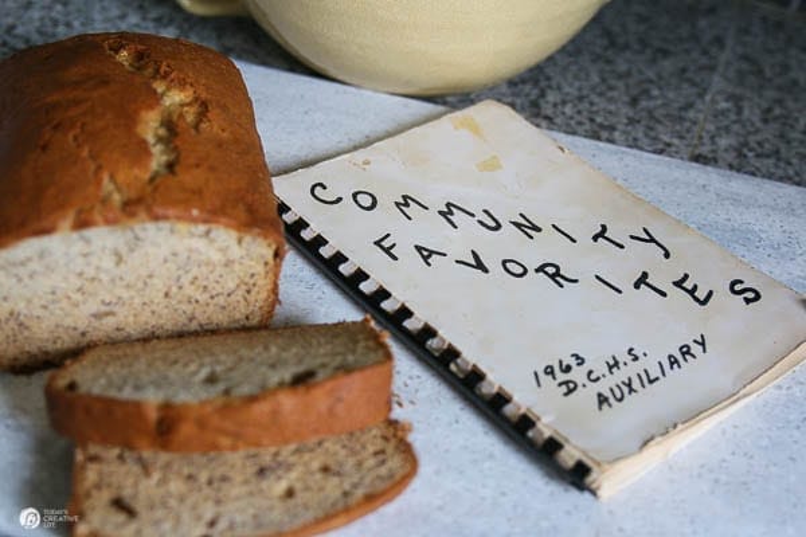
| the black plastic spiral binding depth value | 21.5 in |
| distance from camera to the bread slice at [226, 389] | 19.1 in |
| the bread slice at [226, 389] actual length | 4.3 in |
